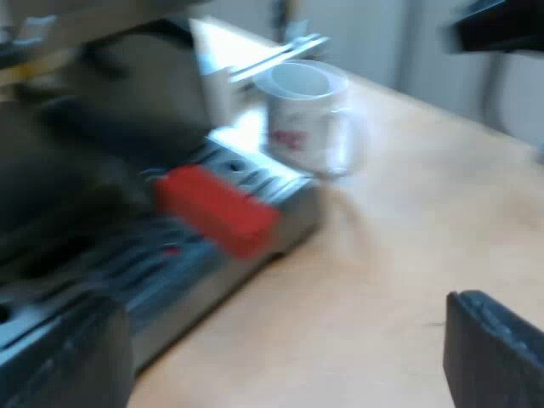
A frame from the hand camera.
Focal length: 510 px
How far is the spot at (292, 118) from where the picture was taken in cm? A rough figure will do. 50 cm
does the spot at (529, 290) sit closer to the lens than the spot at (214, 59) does yes
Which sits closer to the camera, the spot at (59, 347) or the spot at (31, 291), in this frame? the spot at (59, 347)
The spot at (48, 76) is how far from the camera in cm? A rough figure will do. 25 cm
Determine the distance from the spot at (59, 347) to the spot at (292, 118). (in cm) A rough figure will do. 43 cm
